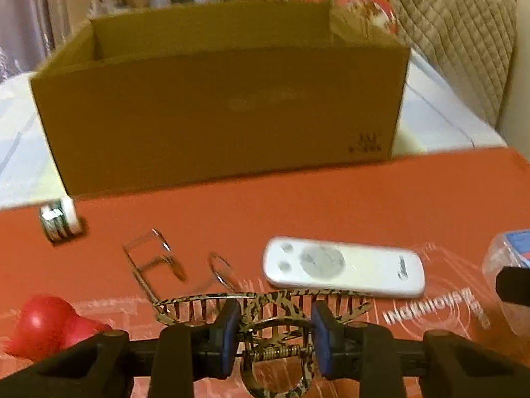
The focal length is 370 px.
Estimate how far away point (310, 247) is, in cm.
26.7
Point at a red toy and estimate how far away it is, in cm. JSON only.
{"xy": [51, 327], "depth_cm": 18.0}
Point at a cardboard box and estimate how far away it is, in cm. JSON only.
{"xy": [183, 93], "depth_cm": 27.8}
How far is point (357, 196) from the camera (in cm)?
33.7
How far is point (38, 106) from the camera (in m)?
0.252
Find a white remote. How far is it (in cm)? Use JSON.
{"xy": [291, 261], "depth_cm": 25.8}
